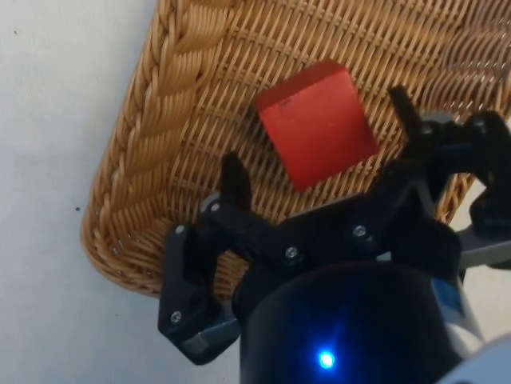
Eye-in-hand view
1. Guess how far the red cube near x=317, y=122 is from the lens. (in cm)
approx. 25.5 cm
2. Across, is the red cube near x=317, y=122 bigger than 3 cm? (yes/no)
yes
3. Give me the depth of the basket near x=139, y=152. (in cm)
approx. 26.8 cm
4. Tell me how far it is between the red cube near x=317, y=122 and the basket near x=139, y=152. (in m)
approx. 0.099 m
